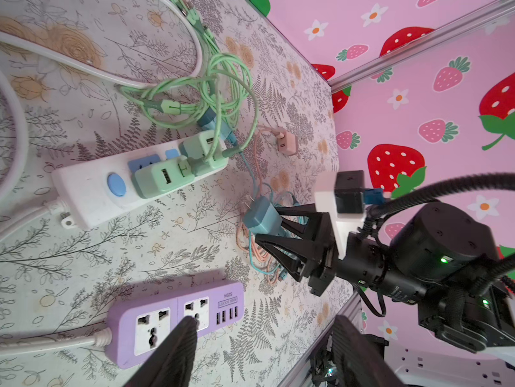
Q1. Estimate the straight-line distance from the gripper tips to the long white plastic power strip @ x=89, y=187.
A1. 18.6 centimeters.

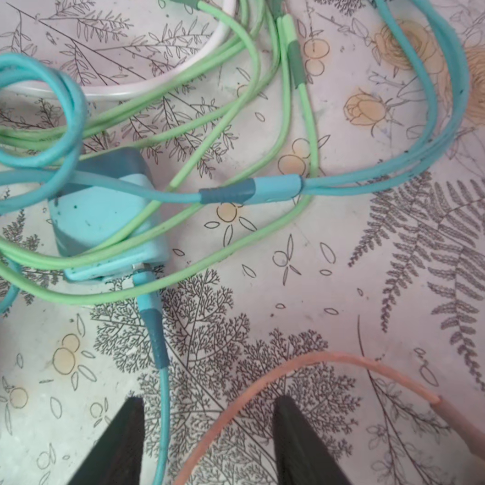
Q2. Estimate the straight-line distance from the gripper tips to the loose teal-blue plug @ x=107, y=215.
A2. 7.8 centimeters.

